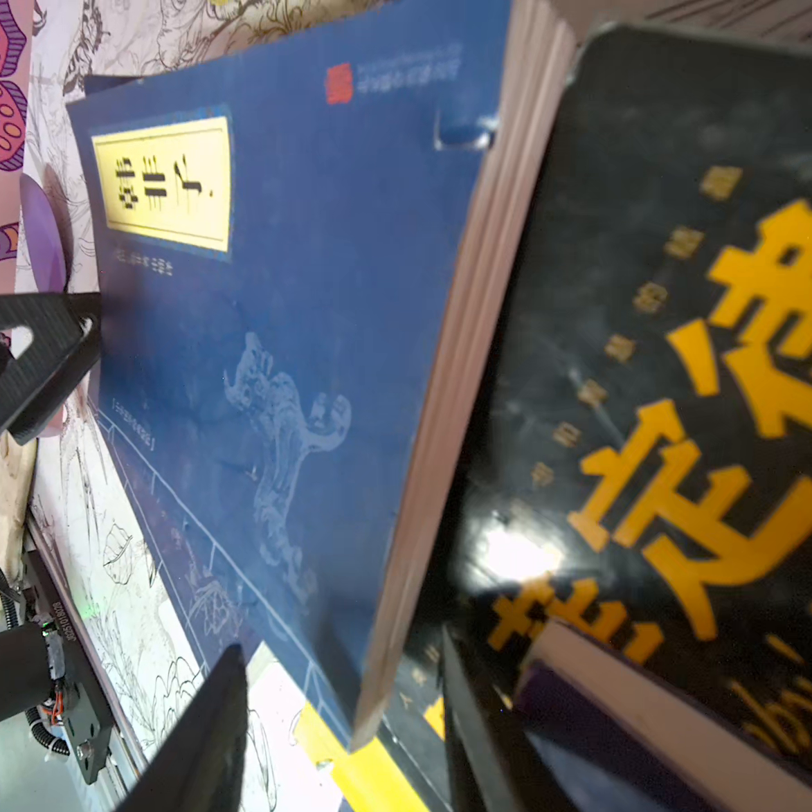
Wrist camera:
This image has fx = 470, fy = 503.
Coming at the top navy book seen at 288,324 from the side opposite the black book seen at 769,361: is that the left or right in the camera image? left
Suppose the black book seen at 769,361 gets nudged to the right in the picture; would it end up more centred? no
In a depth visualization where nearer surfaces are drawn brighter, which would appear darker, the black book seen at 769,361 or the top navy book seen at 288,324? the top navy book
